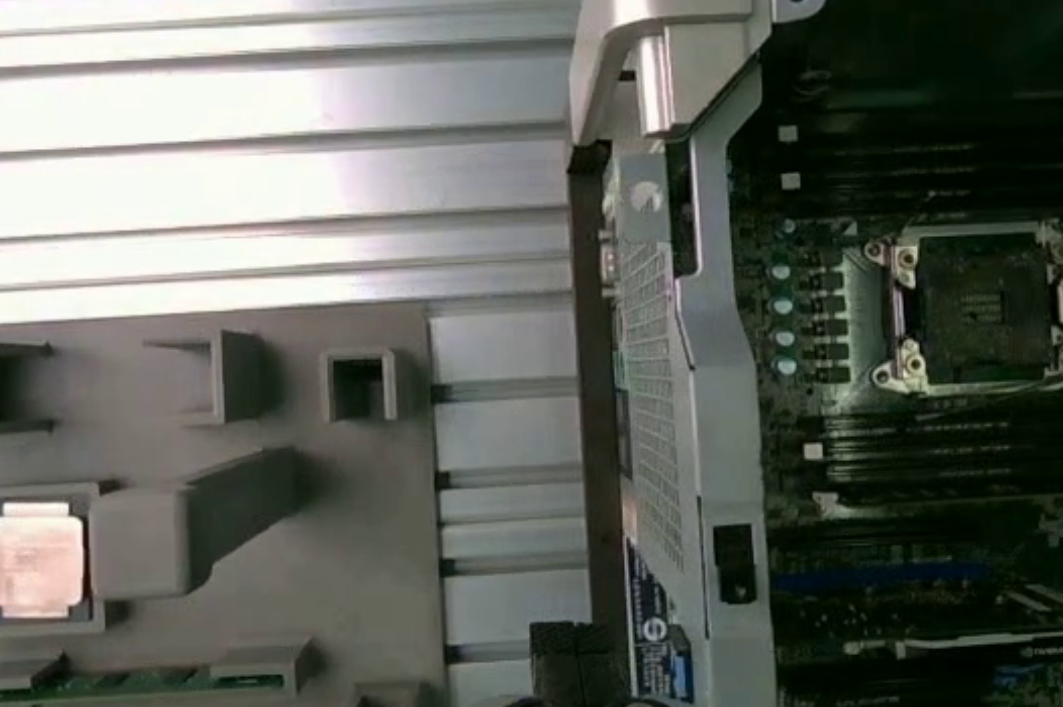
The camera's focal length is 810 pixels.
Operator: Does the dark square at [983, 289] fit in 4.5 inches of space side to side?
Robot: yep
